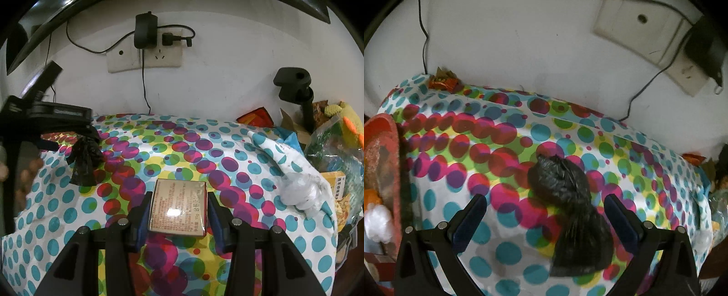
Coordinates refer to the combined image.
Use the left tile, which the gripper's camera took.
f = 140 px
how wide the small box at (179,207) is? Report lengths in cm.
Something like 4.1 centimetres.
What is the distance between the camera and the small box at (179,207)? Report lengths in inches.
3.8 inches, roughly.
